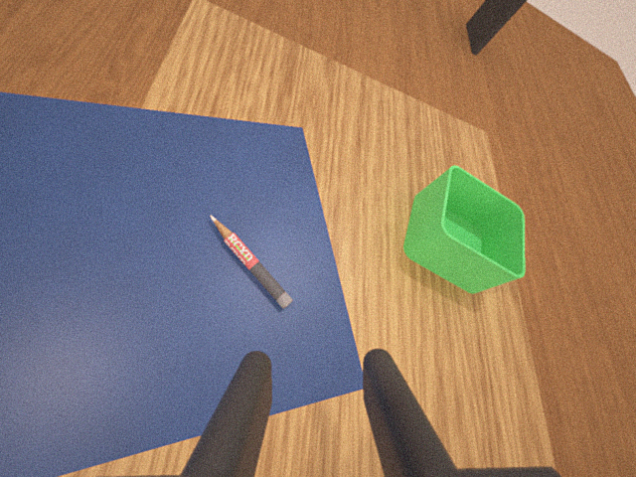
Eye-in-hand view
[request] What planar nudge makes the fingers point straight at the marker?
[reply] Left 64 millimetres / up 13 millimetres
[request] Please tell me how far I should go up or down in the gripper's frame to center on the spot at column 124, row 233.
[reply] Up 48 millimetres
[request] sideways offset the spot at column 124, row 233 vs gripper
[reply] Left 184 millimetres
